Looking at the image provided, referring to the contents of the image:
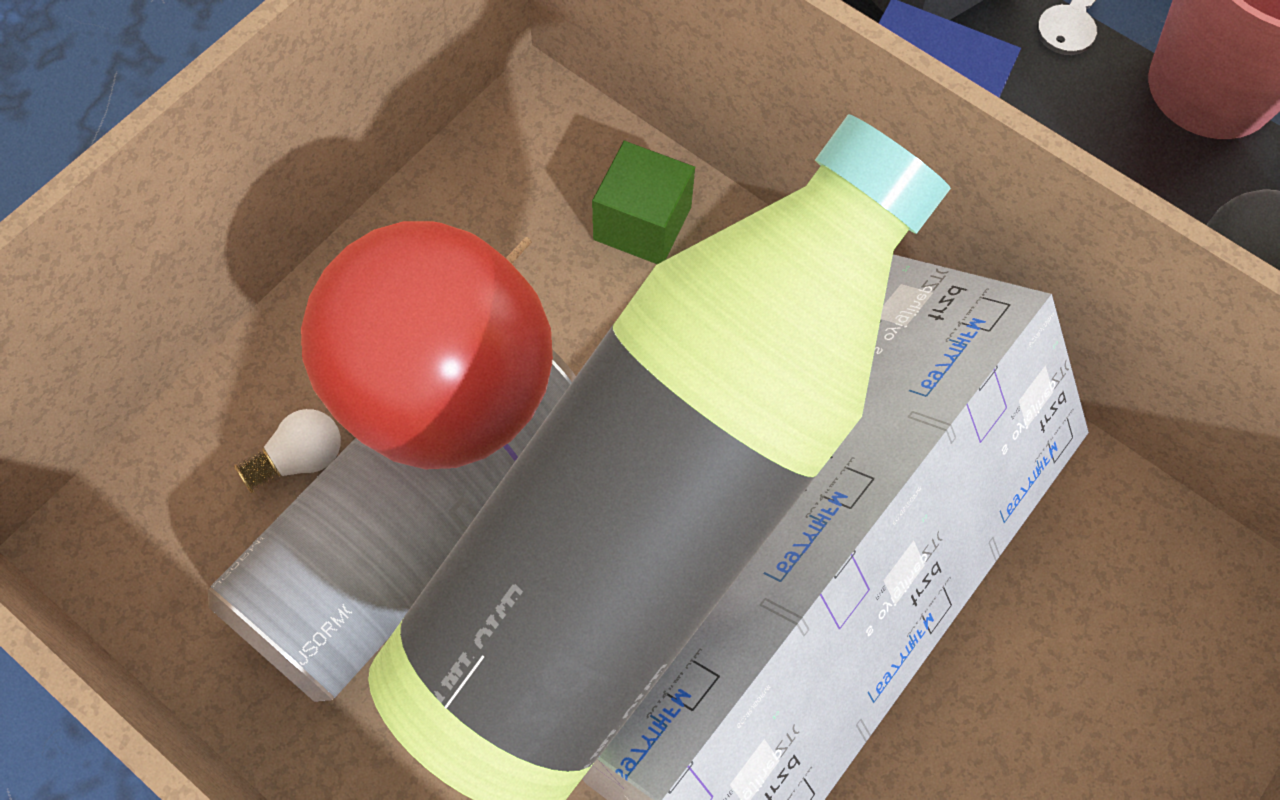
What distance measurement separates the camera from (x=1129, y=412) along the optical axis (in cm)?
45.5

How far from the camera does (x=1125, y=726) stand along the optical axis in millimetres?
431

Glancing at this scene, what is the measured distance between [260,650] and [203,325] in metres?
0.139

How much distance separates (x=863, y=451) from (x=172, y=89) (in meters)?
0.234

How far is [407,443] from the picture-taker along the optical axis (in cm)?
36.1

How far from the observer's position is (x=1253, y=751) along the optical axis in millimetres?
428

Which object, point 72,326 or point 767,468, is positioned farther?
point 72,326

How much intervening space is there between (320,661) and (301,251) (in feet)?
0.568

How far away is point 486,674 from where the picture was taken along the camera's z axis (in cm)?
30.4

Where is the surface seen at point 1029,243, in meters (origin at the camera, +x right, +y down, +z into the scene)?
(0.128, -0.051, 0.422)

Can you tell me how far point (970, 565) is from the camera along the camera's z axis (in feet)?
1.322

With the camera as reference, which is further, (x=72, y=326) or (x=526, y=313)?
(x=72, y=326)

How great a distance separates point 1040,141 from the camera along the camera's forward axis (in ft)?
1.263

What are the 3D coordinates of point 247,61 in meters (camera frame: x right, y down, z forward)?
(-0.123, -0.106, 0.401)

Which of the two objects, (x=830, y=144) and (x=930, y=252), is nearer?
(x=830, y=144)

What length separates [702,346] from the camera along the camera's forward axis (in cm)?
28.8

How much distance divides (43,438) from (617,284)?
0.210 meters
